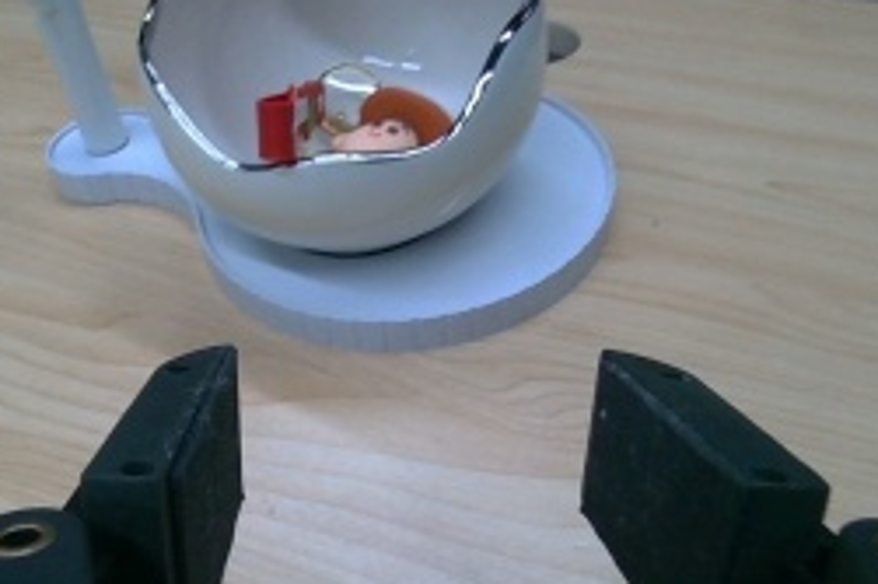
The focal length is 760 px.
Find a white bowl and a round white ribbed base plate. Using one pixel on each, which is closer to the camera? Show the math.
White bowl: pixel (253, 22), depth ≈ 30.1 cm
Round white ribbed base plate: pixel (421, 295), depth ≈ 26.3 cm
Depths: 26.3 < 30.1
Answer: round white ribbed base plate
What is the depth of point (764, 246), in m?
0.280
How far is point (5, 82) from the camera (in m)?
0.440
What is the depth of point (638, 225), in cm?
29.5
